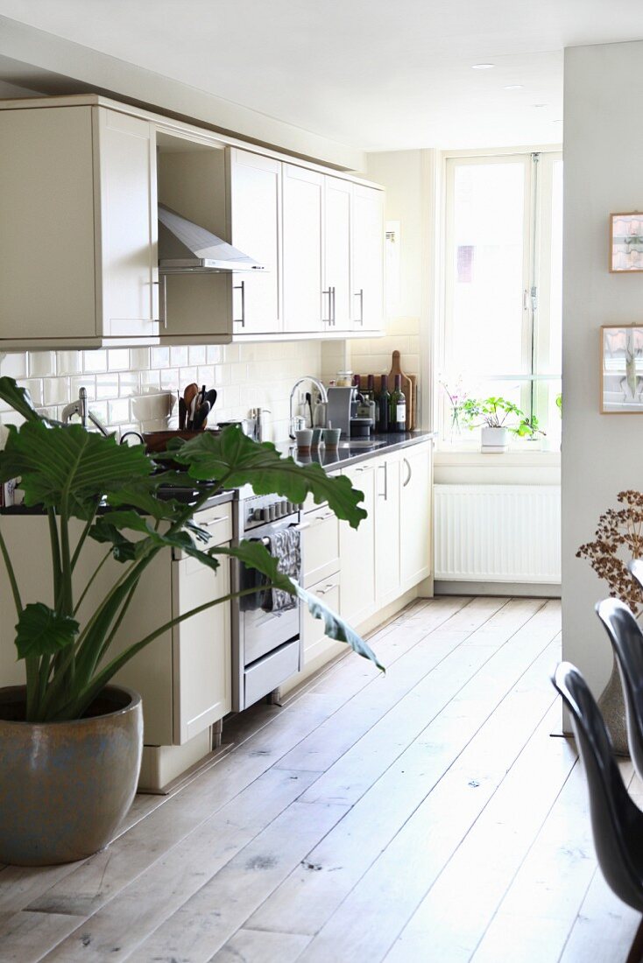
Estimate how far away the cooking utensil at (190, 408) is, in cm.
532.4
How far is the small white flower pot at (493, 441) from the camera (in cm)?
728.5
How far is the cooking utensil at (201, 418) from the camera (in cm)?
513.7
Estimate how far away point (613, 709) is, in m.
4.430
